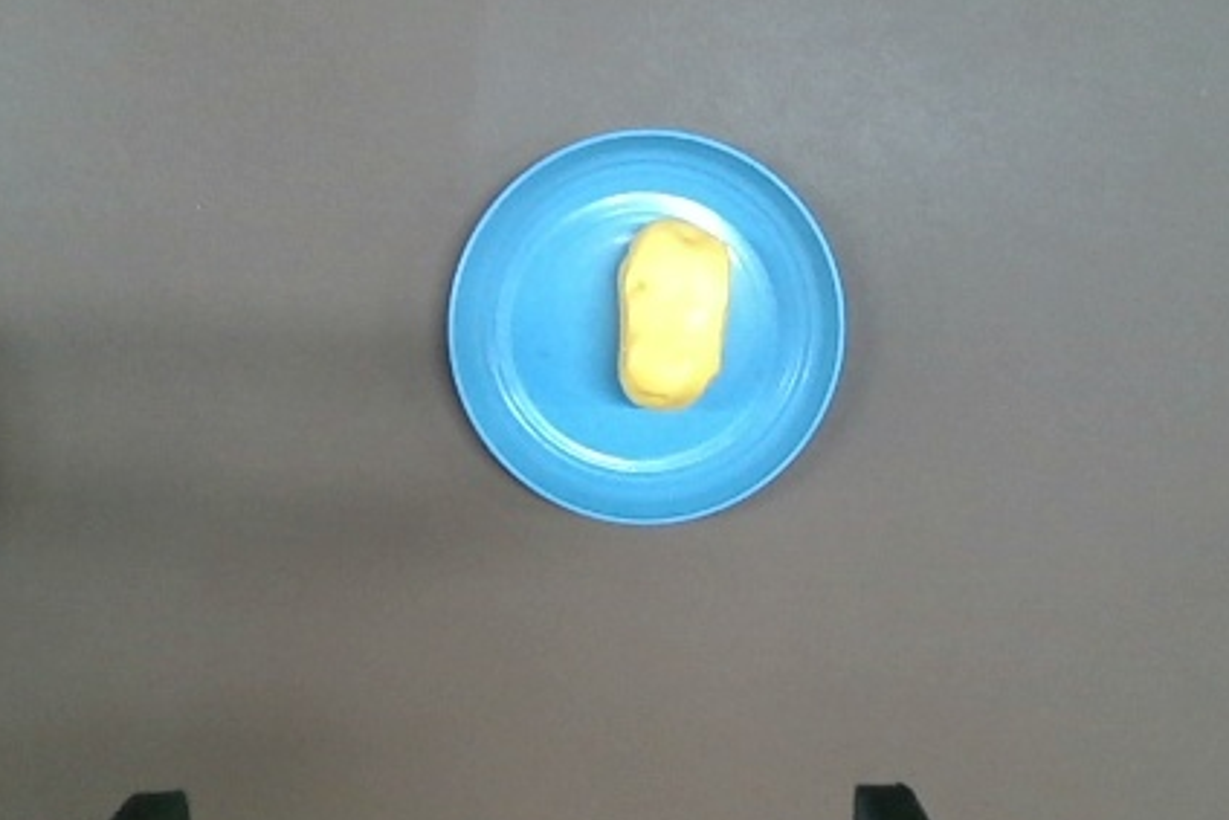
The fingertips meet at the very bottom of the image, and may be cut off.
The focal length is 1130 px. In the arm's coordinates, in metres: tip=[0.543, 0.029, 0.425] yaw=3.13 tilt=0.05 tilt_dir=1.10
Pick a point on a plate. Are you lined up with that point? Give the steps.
Plate: pixel (534, 340)
Where the gripper would land: (586, 385)
Offset right in the picture ≈ -0.026 m
Offset up in the picture ≈ 0.024 m
Picture right, in the arm's axes = (cos(yaw), sin(yaw)) = (cos(3.13), sin(3.13)) = (-1.000, 0.012)
Picture up, in the arm's axes = (-sin(yaw), cos(yaw)) = (-0.012, -1.000)
Move = offset right × picture right + offset up × picture up = -0.026 × (-1.000, 0.012) + 0.024 × (-0.012, -1.000) = (0.026, -0.024) m
Goal = tip + move = (0.543, 0.029) + (0.026, -0.024) = (0.569, 0.005) m
Length of the move = √(0.026² + (-0.024)²) = 0.035 m
Lined up (within 0.02 m)? 0.035 ≥ 0.02, so no
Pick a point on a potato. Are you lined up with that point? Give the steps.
Potato: pixel (668, 314)
Where the gripper would land: (586, 385)
Offset right in the picture ≈ 0.040 m
Offset up in the picture ≈ 0.039 m
Picture right, in the arm's axes = (cos(yaw), sin(yaw)) = (cos(3.13), sin(3.13)) = (-1.000, 0.012)
Picture up, in the arm's axes = (-sin(yaw), cos(yaw)) = (-0.012, -1.000)
Move = offset right × picture right + offset up × picture up = 0.040 × (-1.000, 0.012) + 0.039 × (-0.012, -1.000) = (-0.040, -0.039) m
Goal = tip + move = (0.543, 0.029) + (-0.040, -0.039) = (0.503, -0.010) m
Length of the move = √((-0.040)² + (-0.039)²) = 0.056 m
Lined up (within 0.02 m)? 0.056 ≥ 0.02, so no
